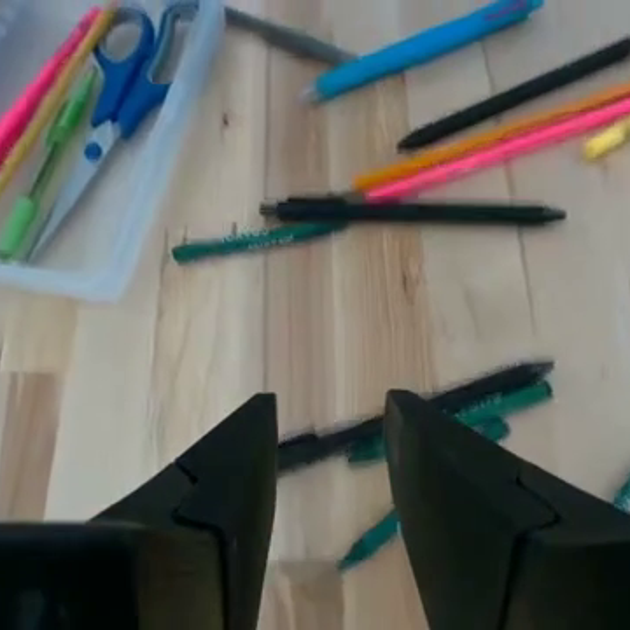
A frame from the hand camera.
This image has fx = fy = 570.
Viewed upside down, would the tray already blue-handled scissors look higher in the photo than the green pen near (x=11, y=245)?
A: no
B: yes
A: no
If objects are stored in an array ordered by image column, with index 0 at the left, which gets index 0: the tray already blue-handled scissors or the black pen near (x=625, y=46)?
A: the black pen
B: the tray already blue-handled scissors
B: the tray already blue-handled scissors
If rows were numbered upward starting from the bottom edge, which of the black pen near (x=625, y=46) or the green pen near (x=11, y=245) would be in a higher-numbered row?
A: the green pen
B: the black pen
B: the black pen
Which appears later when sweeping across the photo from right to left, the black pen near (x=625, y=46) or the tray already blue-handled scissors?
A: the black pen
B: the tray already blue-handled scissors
B: the tray already blue-handled scissors
